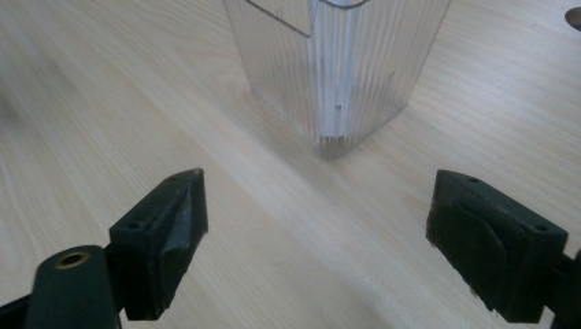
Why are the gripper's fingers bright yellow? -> They aren't yellow; the gripper's fingers are black.
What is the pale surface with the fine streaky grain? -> A table top
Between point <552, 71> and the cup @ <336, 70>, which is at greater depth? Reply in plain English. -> Point <552, 71> is the farther one.
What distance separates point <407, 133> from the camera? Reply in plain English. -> Its depth is about 0.207m.
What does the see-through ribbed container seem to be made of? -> Clear plastic
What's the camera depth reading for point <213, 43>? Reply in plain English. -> 0.278m or so.
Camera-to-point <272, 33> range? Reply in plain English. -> About 0.157m from the camera.
